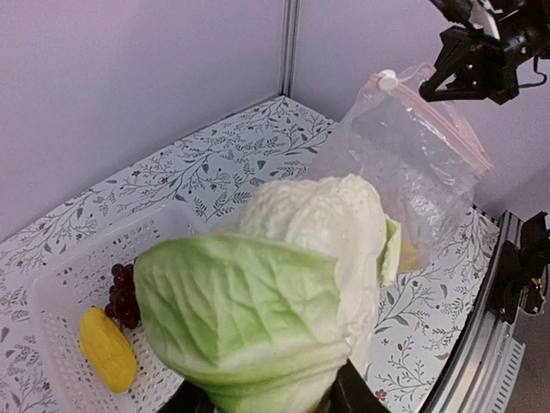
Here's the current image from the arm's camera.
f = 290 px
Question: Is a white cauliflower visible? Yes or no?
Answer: Yes

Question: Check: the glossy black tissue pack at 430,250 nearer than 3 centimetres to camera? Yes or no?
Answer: Glossy black tissue pack not visible

